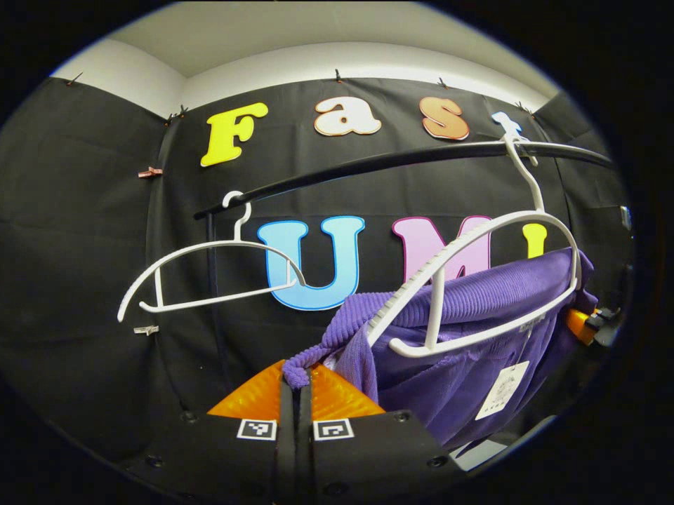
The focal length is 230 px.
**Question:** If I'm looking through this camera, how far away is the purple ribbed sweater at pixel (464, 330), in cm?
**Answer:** 15.2 centimetres.

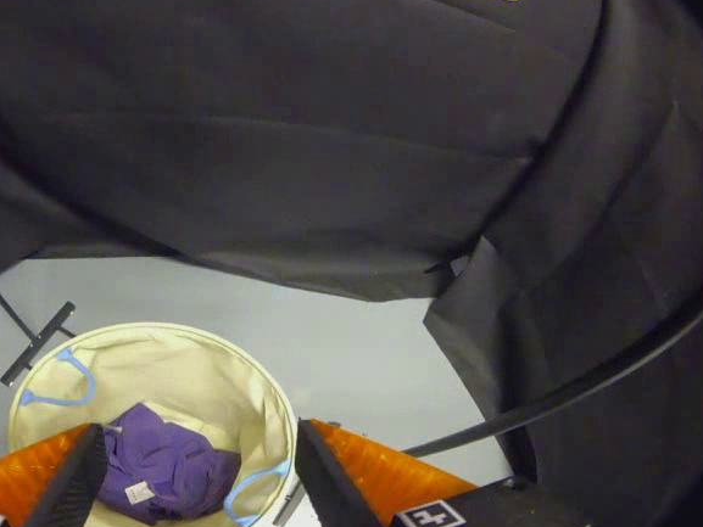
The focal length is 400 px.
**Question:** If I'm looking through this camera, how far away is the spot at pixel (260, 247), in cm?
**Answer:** 97.2 centimetres.

